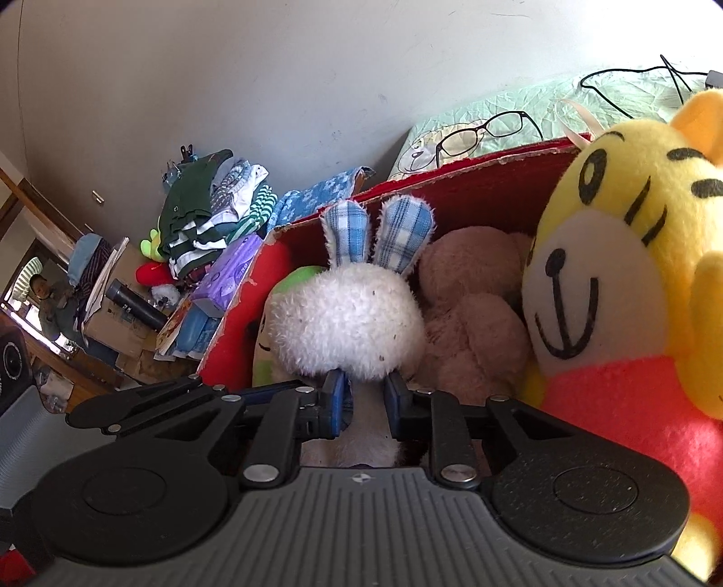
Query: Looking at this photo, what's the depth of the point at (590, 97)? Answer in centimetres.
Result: about 32.7 centimetres
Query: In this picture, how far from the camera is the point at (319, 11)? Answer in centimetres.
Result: about 42.3 centimetres
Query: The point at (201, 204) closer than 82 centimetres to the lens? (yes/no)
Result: yes
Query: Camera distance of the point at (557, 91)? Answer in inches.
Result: about 14.8 inches
